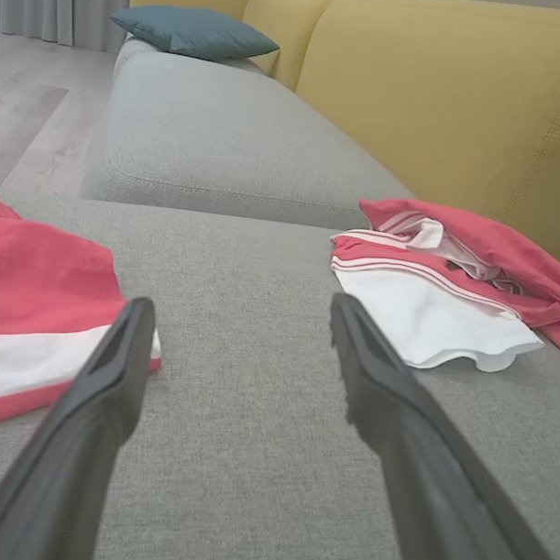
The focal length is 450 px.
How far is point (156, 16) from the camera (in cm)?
161.6
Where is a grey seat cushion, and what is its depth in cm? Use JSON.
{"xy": [213, 144], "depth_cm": 70.2}
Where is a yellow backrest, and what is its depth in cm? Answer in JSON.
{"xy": [526, 107], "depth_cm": 64.3}
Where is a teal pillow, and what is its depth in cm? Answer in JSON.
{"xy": [196, 32], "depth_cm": 156.3}
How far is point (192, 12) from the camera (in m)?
1.740
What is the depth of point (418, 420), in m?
0.069
